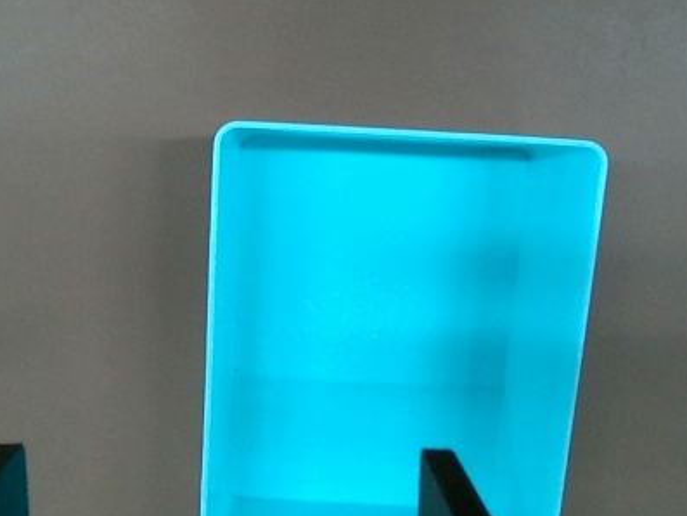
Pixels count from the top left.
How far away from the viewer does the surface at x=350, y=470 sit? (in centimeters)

56.0

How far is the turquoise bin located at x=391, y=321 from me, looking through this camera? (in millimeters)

535

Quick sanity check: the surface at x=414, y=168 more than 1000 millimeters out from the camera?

No

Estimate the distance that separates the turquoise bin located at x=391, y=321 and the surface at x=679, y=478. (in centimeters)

27.4

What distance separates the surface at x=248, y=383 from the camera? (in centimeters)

53.5

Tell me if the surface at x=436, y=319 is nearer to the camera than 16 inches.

No

